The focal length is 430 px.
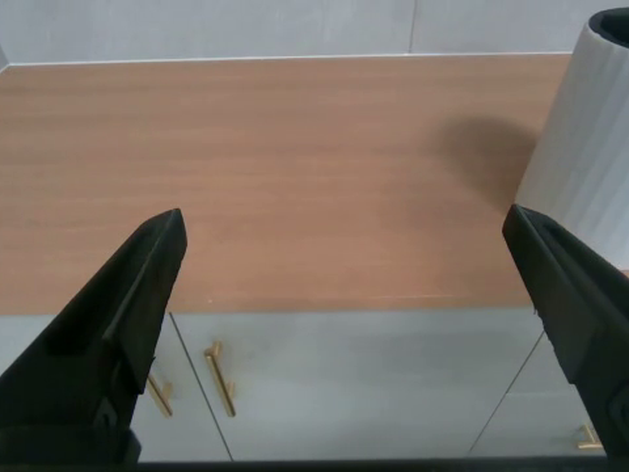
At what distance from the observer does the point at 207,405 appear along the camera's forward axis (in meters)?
0.600

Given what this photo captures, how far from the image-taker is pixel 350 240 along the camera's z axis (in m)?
0.482

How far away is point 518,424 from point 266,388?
0.452 m

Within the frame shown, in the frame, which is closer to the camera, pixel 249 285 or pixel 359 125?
pixel 249 285

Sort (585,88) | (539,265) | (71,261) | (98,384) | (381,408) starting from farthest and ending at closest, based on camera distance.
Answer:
(381,408) → (71,261) → (585,88) → (539,265) → (98,384)

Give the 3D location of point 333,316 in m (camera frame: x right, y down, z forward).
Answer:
(0.019, 0.081, 0.425)

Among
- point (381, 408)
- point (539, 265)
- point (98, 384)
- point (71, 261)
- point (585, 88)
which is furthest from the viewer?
point (381, 408)

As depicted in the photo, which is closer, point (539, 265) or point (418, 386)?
point (539, 265)

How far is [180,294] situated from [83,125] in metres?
0.412

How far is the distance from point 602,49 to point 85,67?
2.838 ft

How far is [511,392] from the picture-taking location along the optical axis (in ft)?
1.995

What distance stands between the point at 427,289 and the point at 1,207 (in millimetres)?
526

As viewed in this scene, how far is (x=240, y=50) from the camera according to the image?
847 millimetres

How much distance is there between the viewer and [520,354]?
0.515 meters

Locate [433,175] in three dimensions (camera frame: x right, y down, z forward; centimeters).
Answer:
(16.0, -8.2, 57.0)

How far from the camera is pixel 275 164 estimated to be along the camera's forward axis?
0.589m

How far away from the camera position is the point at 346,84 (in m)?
0.767

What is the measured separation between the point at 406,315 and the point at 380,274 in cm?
5.0

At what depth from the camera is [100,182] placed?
0.563m

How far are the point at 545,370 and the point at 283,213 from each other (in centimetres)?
40.4

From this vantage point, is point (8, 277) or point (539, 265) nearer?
point (539, 265)

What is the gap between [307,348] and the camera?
47.8cm

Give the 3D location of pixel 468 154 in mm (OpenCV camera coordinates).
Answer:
(221, -117, 606)
